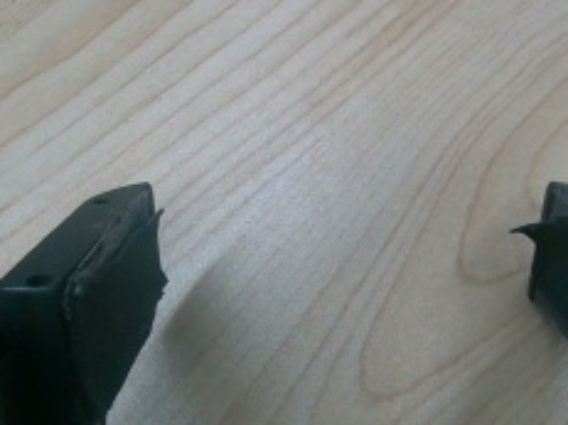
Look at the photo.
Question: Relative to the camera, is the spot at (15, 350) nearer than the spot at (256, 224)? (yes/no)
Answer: yes

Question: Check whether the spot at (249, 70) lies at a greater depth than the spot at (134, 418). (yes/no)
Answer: yes

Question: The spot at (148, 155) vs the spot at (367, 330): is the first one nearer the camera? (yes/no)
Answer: no

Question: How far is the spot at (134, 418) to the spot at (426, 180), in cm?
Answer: 7.7 cm

